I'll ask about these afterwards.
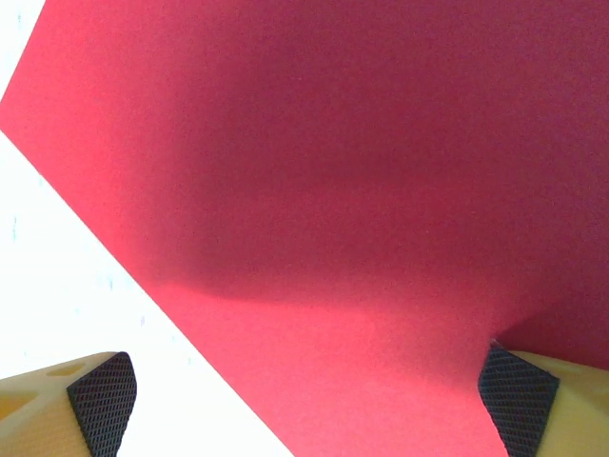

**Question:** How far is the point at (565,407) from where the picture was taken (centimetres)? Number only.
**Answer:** 6.6

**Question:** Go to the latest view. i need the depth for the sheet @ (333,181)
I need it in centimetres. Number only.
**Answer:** 9.3

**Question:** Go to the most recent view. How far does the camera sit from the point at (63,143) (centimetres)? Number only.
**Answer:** 11.8

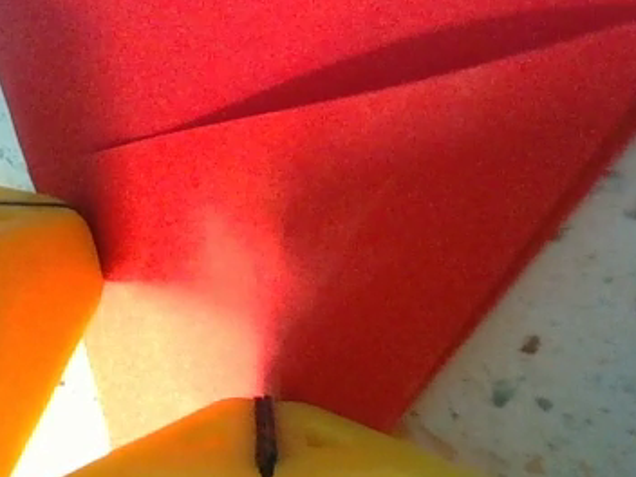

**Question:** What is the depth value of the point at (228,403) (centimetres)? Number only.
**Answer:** 8.9

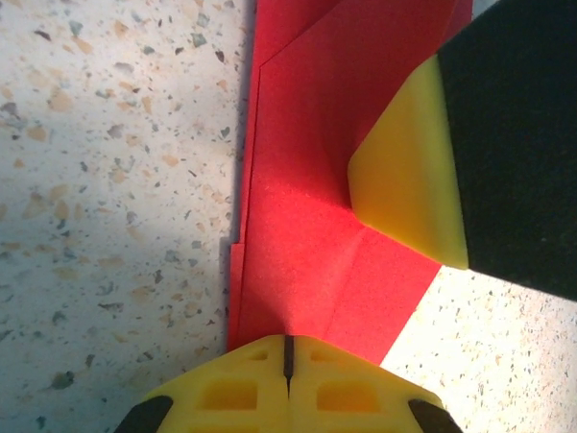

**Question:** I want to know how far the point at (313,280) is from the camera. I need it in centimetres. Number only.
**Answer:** 9.9

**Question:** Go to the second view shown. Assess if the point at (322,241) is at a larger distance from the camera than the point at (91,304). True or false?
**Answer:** false

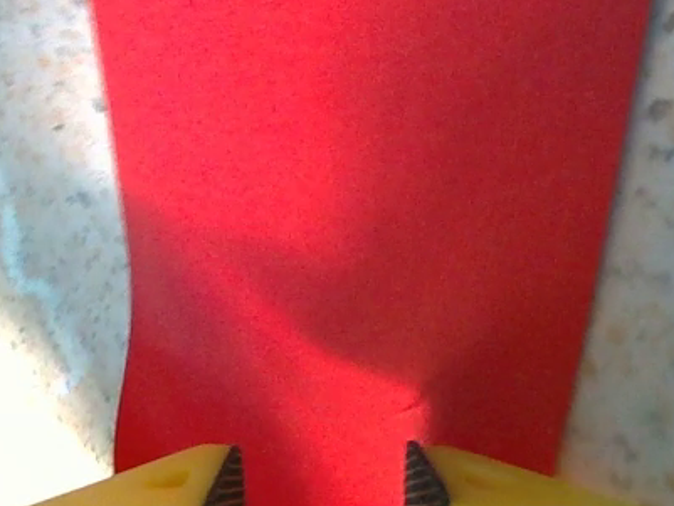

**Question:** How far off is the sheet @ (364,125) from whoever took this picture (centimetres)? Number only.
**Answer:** 8.5

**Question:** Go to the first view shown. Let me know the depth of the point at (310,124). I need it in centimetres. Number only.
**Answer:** 9.1

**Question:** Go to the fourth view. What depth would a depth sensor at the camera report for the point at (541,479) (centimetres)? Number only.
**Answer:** 7.9

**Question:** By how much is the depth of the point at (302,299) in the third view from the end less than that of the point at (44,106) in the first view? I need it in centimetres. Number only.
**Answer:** 3.3

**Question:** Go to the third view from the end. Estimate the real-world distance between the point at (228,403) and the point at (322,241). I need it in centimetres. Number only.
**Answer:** 2.5

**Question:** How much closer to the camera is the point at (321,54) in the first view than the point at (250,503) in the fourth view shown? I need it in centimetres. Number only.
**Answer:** 5.4

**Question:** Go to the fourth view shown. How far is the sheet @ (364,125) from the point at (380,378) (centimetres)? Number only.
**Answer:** 3.9

